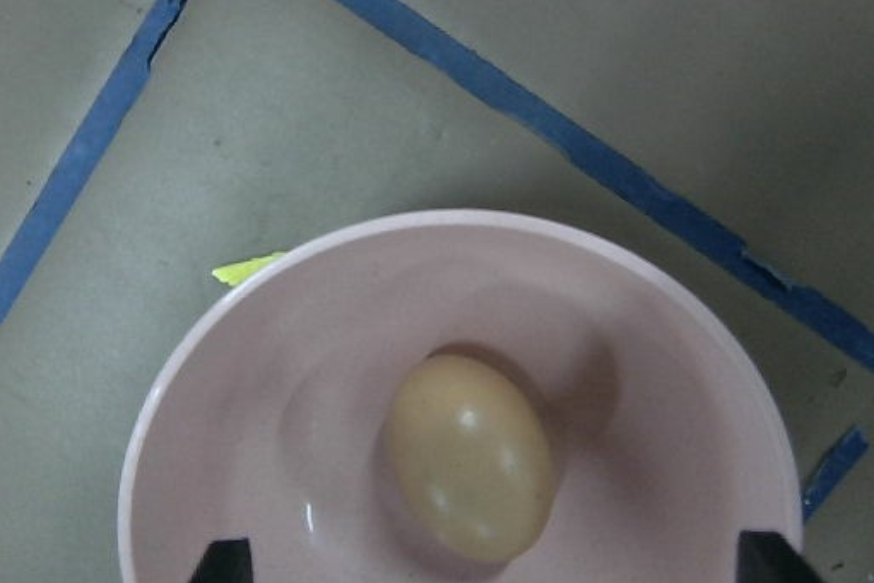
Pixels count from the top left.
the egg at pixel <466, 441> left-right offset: left by 3 mm
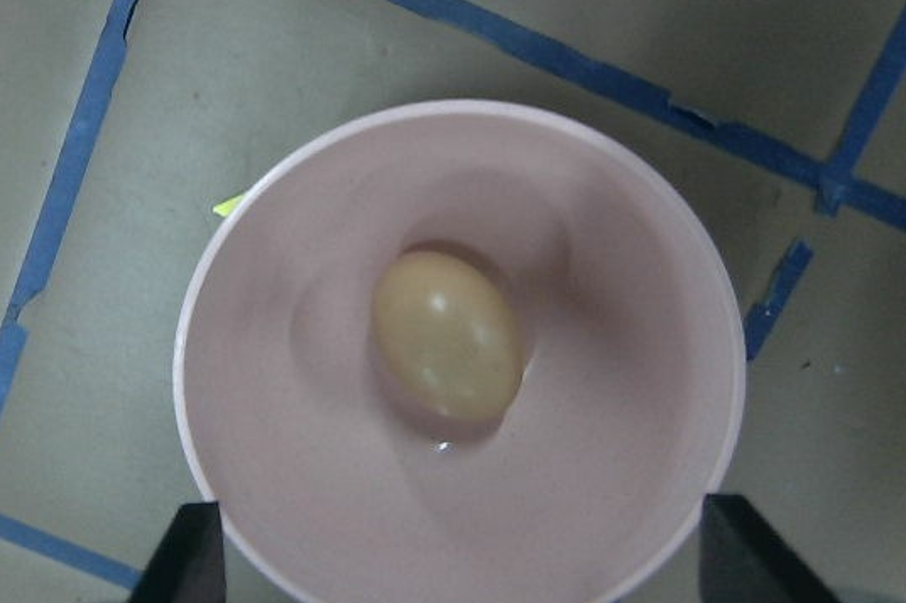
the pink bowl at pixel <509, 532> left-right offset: right by 22 mm
